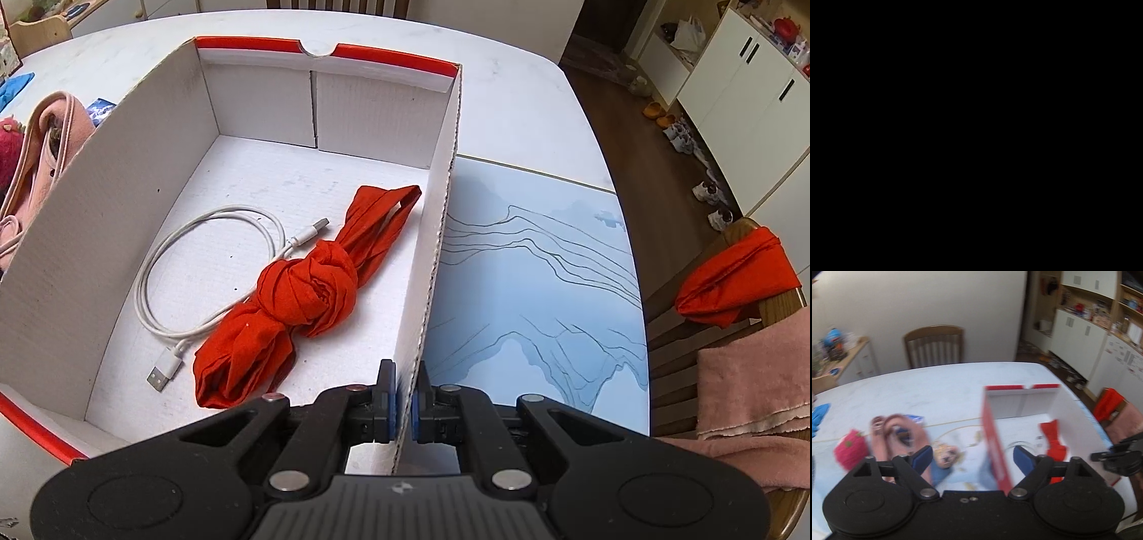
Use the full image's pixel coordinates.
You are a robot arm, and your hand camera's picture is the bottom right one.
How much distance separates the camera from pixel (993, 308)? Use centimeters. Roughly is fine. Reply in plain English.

The estimated depth of pixel (993, 308) from the camera is 99 cm.

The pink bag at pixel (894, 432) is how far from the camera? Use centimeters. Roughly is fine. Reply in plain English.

Seen from the camera, the pink bag at pixel (894, 432) lies at a depth of 29 cm.

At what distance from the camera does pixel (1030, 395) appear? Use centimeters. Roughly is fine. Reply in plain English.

In this image, the depth of pixel (1030, 395) is roughly 34 cm.

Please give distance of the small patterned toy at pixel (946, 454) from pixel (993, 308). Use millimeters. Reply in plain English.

Straight-line distance, the small patterned toy at pixel (946, 454) to pixel (993, 308): 1146 mm.

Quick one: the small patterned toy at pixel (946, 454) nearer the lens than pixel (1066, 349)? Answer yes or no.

Yes.

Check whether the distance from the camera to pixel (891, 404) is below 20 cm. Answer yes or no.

No.

